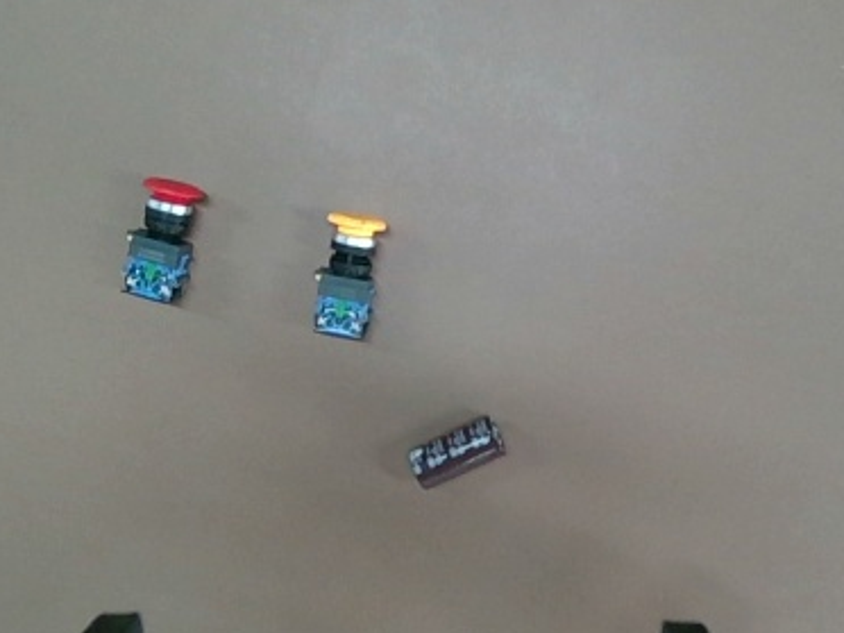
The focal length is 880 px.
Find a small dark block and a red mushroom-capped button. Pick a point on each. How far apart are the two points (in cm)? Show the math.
Small dark block: at (470, 445), depth ≈ 59.5 cm
Red mushroom-capped button: at (162, 189), depth ≈ 57.6 cm
Difference in the image plane ≈ 26.5 cm
Depth difference = 59.5 - 57.6 = 1.9 cm
Straight-line distance = sqrt(difference in the image plane^2 + depth difference^2) = sqrt(26.5^2 + 1.9^2) = 26.6 cm
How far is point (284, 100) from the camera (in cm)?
59.0
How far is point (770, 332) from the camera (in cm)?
60.7
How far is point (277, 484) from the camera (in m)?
0.62
